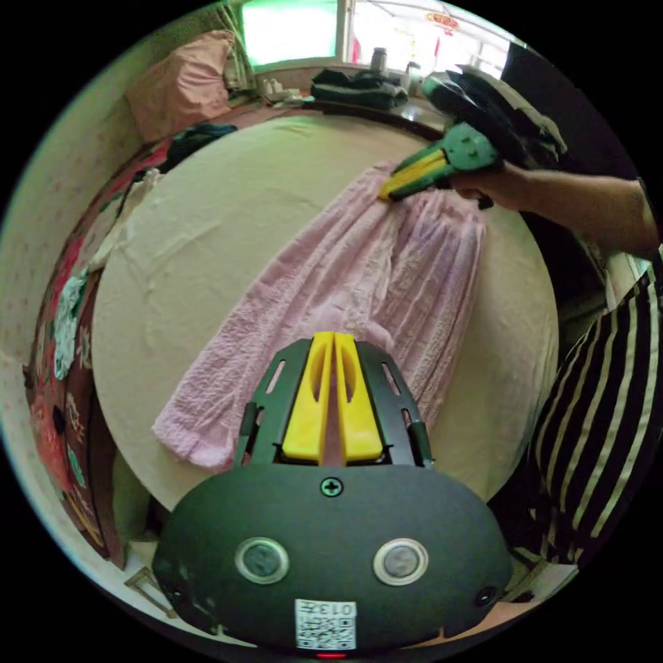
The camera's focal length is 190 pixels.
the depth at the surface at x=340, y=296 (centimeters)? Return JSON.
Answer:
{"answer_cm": 22.1}
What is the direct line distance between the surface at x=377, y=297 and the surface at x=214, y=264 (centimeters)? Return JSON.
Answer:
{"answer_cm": 23.2}
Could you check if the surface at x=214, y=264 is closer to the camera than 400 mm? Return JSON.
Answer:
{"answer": true}
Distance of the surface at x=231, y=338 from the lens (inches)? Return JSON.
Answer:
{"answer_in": 8.3}
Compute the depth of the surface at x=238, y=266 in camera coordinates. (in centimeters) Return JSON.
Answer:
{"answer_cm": 23.8}
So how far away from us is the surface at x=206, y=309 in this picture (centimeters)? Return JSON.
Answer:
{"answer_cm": 22.3}
